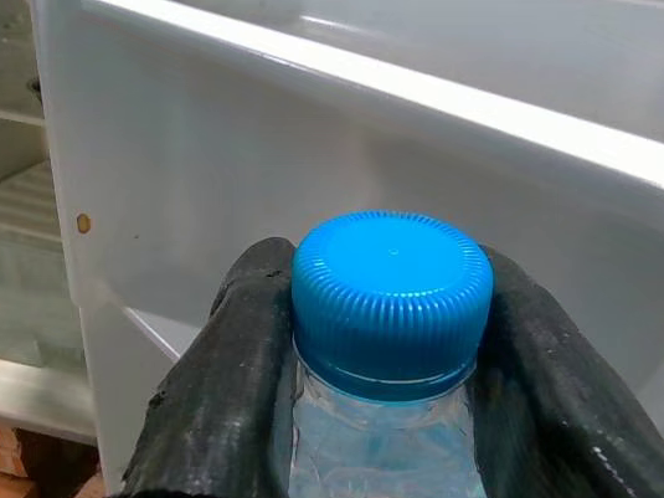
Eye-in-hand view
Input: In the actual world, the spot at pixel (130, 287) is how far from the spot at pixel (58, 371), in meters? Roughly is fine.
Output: 0.51 m
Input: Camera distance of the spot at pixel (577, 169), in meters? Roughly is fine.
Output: 0.13 m
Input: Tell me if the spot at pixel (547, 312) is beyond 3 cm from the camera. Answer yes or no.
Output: yes
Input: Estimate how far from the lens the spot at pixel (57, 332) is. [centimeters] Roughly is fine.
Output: 74 cm
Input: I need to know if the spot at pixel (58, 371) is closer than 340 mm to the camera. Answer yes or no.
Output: no
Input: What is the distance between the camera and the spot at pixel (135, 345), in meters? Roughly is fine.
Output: 0.36 m
